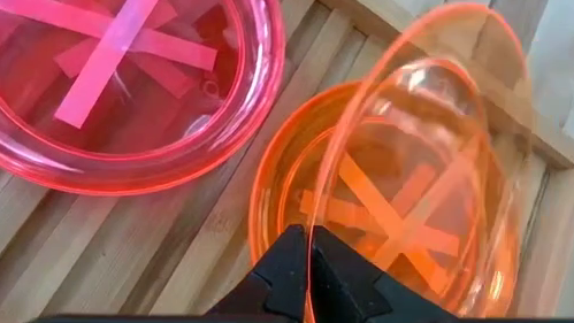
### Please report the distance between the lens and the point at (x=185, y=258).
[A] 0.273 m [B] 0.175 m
B

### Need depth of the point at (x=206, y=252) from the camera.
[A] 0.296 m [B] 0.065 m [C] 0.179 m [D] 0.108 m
C

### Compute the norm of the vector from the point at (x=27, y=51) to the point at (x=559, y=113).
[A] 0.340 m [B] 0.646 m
A

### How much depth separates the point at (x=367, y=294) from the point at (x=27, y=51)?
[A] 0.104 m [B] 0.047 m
A

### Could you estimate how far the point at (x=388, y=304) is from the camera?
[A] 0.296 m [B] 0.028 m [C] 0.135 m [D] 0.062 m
D

